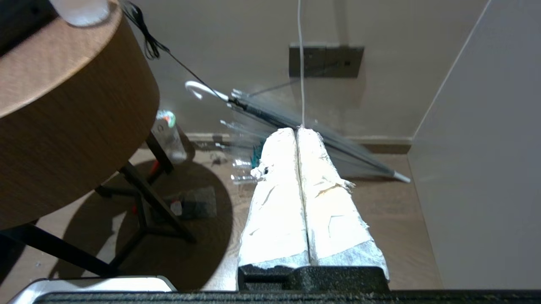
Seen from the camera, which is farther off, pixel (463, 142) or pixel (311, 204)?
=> Pixel (463, 142)
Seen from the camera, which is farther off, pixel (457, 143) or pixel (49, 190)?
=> Pixel (457, 143)
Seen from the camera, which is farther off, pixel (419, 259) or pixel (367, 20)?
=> Pixel (419, 259)
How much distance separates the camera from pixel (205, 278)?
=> 74.5 cm
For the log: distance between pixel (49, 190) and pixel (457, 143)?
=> 77.0 cm
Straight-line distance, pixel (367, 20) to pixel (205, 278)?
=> 75.6 cm
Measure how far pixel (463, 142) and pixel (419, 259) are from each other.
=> 33.8 cm
